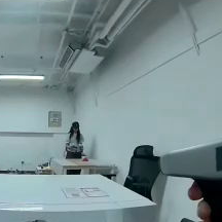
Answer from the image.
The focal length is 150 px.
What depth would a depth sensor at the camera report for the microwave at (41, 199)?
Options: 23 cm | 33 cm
23 cm
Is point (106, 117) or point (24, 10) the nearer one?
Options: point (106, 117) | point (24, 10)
point (24, 10)
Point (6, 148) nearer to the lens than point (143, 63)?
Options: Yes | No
No
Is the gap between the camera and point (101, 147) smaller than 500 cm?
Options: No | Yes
Yes
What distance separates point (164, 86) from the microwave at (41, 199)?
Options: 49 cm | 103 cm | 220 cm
220 cm
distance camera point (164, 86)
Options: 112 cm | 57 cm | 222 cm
222 cm
